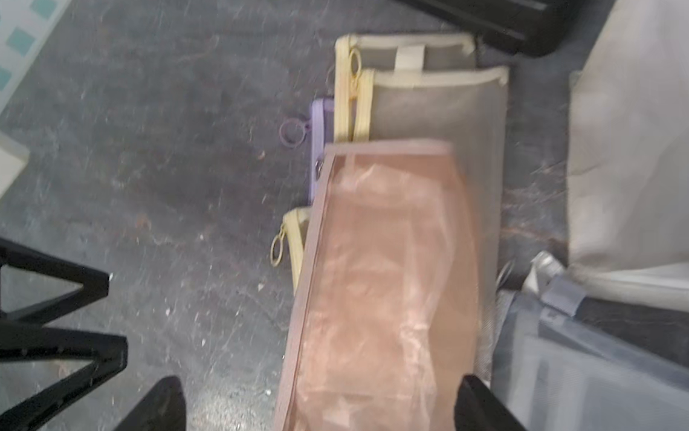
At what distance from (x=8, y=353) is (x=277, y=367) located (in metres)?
0.192

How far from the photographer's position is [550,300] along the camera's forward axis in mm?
265

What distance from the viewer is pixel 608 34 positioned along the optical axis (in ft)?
0.799

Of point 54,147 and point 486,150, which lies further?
point 54,147

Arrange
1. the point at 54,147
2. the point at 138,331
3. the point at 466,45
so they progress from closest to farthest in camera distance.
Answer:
1. the point at 466,45
2. the point at 138,331
3. the point at 54,147

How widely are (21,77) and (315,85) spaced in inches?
19.42

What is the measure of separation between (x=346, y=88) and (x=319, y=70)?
48 millimetres

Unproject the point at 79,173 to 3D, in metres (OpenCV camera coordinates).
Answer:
(-0.301, -0.046, 0.441)

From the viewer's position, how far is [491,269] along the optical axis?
0.301m

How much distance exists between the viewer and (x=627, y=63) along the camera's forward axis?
0.791ft

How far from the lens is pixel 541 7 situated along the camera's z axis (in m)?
0.277

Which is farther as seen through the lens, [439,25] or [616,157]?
[439,25]

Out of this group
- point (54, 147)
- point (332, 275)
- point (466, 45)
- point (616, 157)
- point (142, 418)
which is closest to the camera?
point (142, 418)

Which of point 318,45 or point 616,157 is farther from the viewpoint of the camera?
point 318,45

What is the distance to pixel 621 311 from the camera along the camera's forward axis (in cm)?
28.1

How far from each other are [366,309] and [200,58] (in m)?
0.312

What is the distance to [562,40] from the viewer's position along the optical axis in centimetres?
32.3

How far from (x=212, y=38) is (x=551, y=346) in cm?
40.9

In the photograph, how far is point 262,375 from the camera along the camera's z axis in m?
0.337

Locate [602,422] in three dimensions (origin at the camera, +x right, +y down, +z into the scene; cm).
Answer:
(13.7, 10.2, 23.5)

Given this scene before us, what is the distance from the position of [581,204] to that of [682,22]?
12.3 centimetres

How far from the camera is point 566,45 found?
323 mm

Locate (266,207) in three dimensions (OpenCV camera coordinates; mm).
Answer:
(-72, -8, 368)
